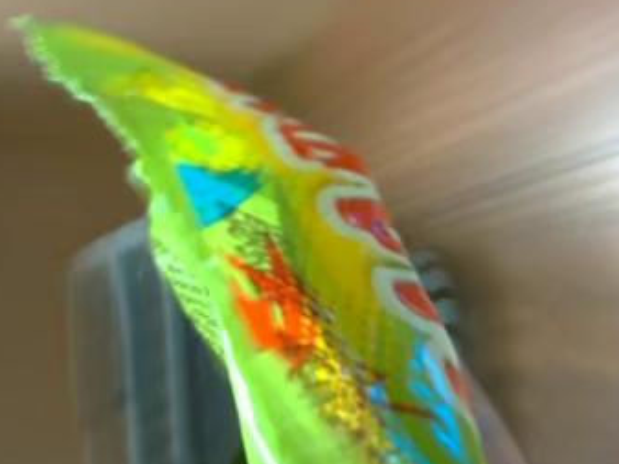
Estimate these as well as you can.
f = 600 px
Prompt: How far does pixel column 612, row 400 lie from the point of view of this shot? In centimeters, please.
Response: around 38.8 centimetres

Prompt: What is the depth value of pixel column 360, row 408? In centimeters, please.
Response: around 6.7 centimetres

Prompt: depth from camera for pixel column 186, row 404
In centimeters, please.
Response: around 36.5 centimetres

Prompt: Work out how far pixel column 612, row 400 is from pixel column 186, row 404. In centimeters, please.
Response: around 27.3 centimetres

